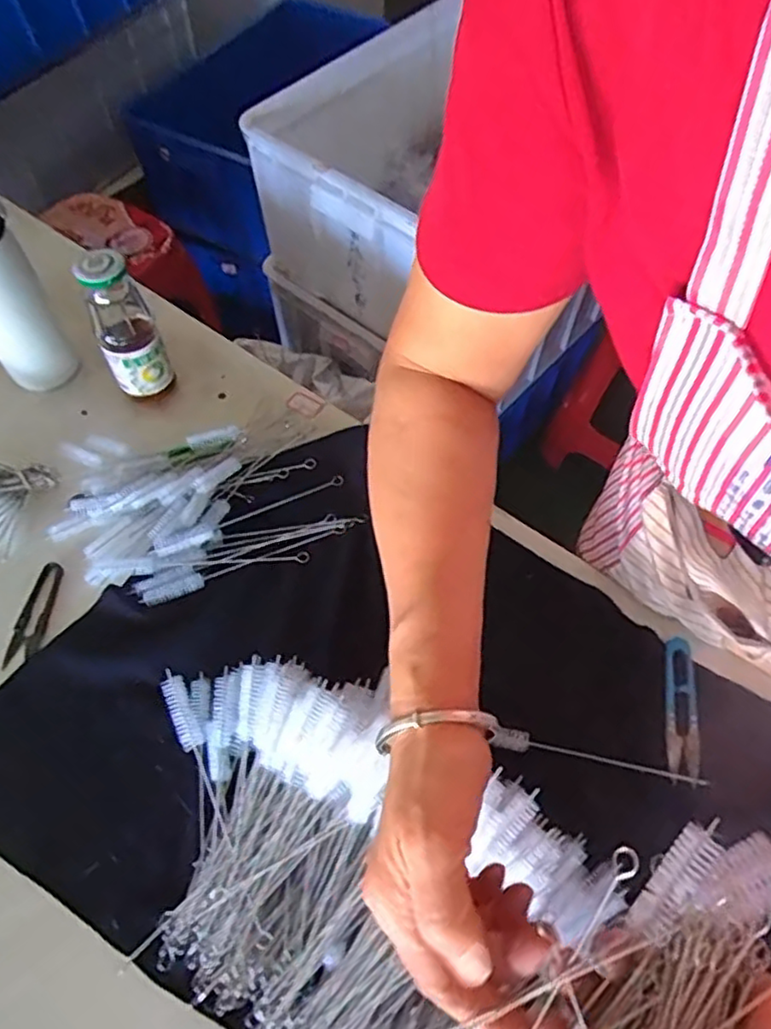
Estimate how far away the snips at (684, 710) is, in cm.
54.3
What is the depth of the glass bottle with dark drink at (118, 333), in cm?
65.2
